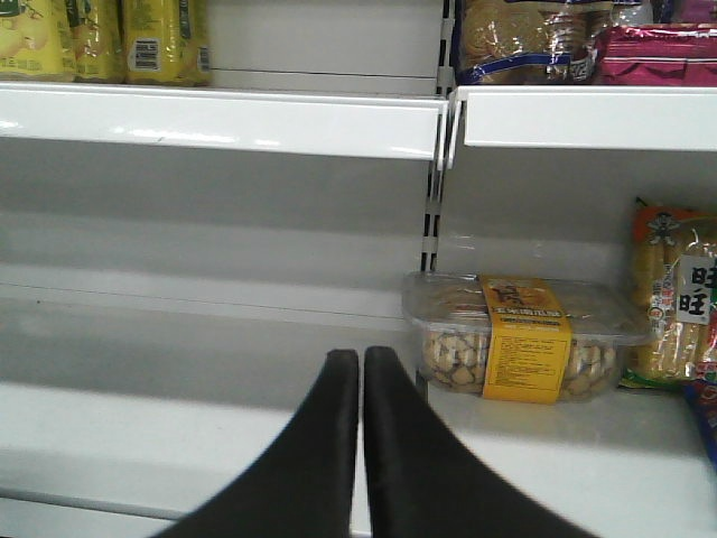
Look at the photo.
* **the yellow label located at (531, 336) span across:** 74 millimeters
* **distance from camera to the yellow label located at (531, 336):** 536 millimeters
